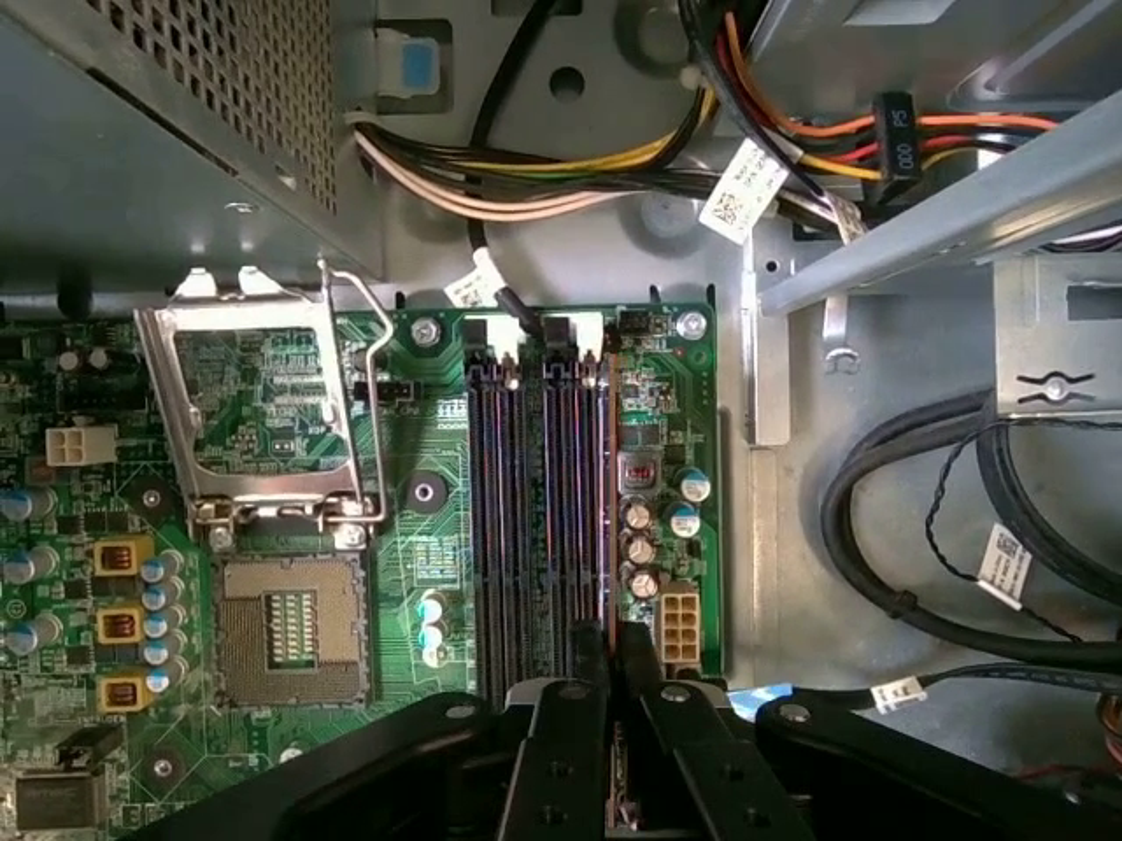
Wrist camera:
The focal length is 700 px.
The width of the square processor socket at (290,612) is 4 cm.
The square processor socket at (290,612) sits 19 cm from the camera.
